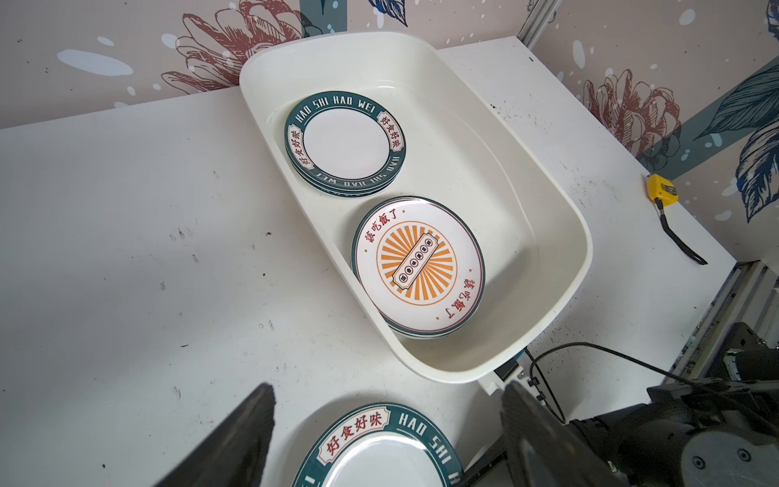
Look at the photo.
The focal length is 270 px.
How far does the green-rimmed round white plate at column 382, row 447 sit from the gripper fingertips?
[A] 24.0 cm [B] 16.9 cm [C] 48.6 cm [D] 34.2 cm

[A] 24.0 cm

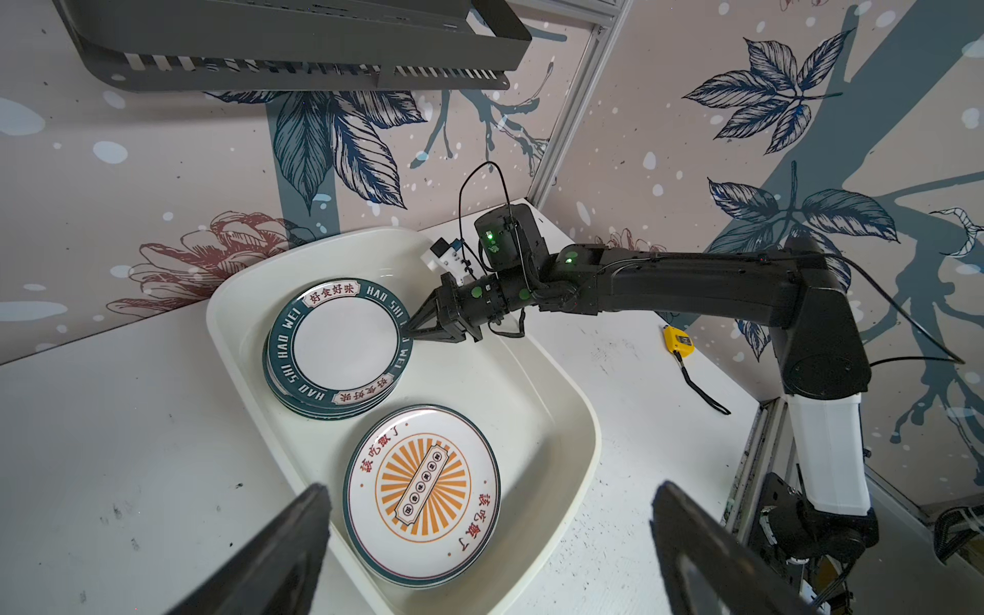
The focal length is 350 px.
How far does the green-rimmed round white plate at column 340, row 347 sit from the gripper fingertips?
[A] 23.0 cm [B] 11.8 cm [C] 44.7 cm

[C] 44.7 cm

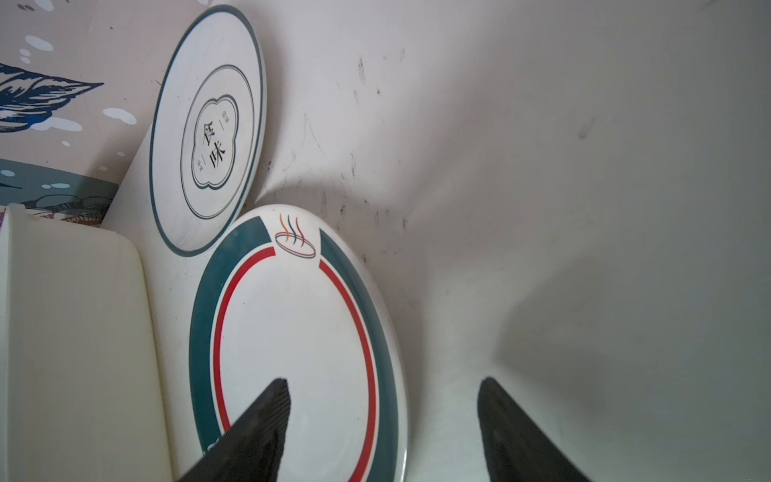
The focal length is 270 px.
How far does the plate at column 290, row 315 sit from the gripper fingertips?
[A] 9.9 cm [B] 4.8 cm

[A] 9.9 cm

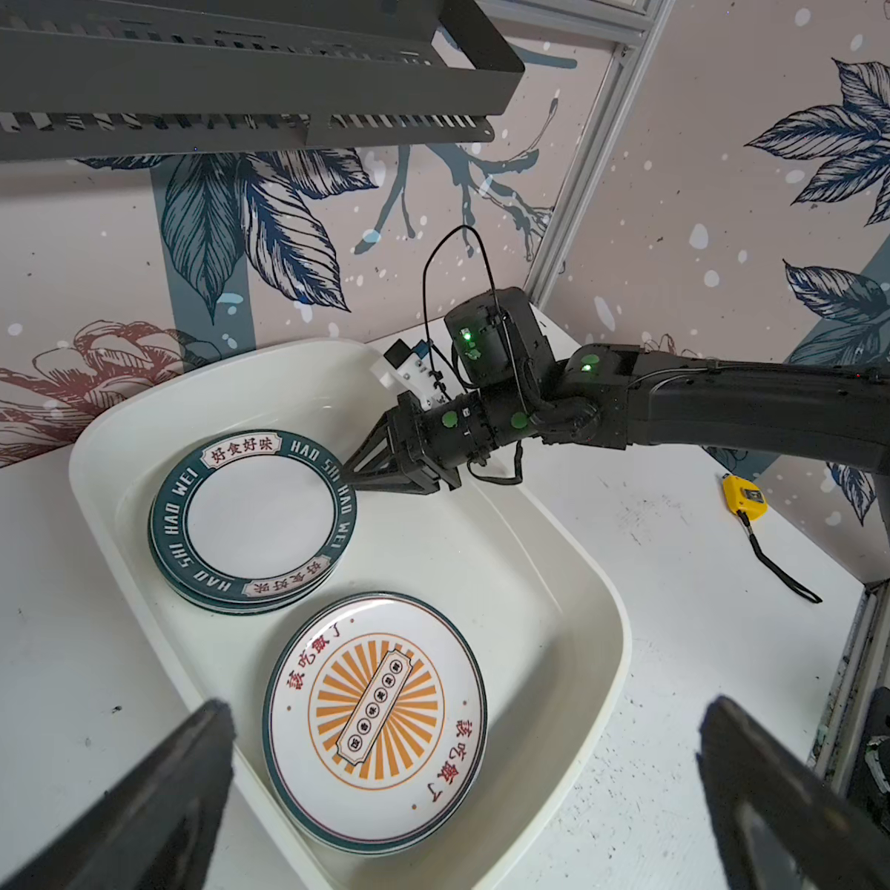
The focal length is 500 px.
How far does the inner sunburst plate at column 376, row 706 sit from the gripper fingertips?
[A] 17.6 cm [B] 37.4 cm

[B] 37.4 cm

